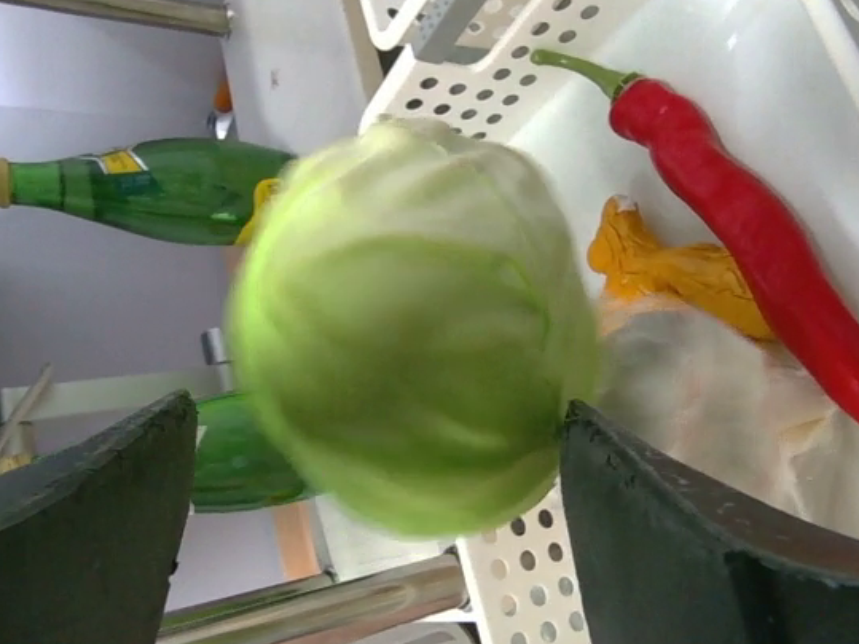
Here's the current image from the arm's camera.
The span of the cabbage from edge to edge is 7.6 centimetres.
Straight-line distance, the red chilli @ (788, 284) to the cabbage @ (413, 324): 15.0 centimetres.
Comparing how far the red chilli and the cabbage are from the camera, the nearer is the cabbage.
